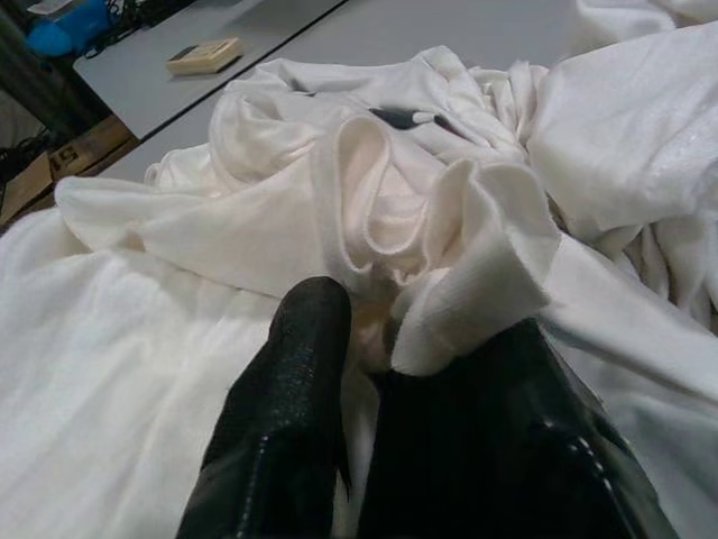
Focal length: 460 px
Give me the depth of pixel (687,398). 0.082m.
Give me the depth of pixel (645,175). 0.095m.
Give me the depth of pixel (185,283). 0.133m.
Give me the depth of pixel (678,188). 0.090m.
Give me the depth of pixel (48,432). 0.107m.
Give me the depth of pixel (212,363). 0.114m.
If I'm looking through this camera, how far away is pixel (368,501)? 0.081m.
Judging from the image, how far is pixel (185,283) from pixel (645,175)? 0.119m.
